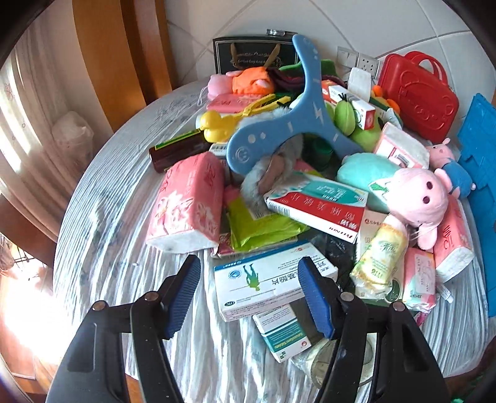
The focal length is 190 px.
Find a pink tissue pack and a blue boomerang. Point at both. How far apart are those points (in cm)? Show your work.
Pink tissue pack: at (188, 203), depth ≈ 18.5 cm
Blue boomerang: at (298, 105), depth ≈ 22.2 cm
Difference in the image plane ≈ 18.4 cm
Depth difference = 22.2 - 18.5 = 3.7 cm
Straight-line distance = √(difference in the image plane² + depth difference²) = √(18.4² + 3.7²) = 18.8 cm
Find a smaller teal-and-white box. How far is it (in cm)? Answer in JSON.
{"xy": [282, 336], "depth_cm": 14.8}
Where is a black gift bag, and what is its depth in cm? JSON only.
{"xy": [251, 56], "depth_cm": 44.4}
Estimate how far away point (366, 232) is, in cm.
19.1
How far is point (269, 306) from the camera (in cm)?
16.0
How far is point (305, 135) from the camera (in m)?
0.272
